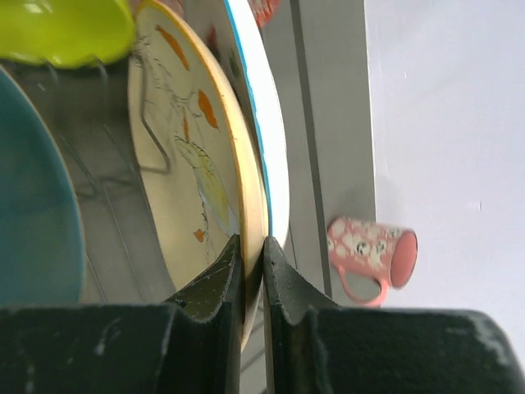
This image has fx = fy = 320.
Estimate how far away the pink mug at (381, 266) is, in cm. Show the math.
Physical size ≈ 12.4 cm
Endpoints: (329, 256), (412, 272)
Apparent size = sqrt((412 - 329)^2 + (272 - 256)^2) = 85 px
Distance = focal length * physical size / apparent size = 320 * 12.4 / 85 = 46.7 cm
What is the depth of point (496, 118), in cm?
43.6
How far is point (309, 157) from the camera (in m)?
0.46
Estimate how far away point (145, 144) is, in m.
0.28
